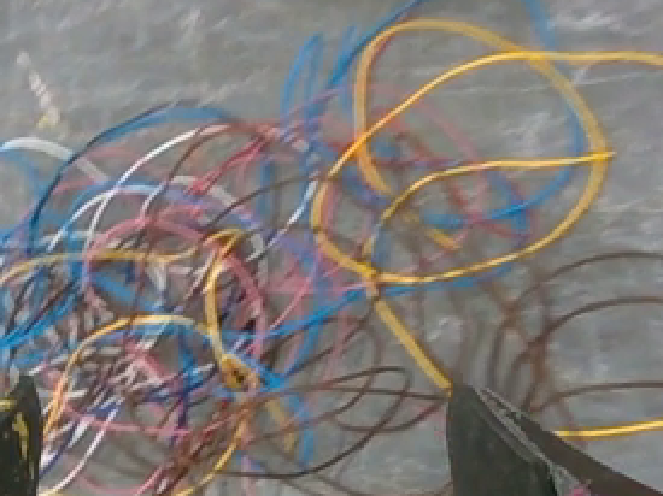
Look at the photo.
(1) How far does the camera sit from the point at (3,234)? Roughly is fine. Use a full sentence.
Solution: In this image, the depth of the point at (3,234) is roughly 0.46 metres.
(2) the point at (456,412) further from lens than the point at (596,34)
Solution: no
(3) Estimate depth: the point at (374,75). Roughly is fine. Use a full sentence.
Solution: Seen from the camera, the point at (374,75) lies at a depth of 0.44 metres.
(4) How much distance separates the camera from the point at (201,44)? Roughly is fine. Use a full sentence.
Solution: The distance from the camera to the point at (201,44) comes out to 0.48 metres.
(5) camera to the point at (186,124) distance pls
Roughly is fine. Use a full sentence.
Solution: Along the camera's viewing axis, the point at (186,124) is 0.46 metres out.
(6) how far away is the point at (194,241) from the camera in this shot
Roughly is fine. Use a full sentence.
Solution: The point at (194,241) lies at roughly 0.43 metres from the camera.
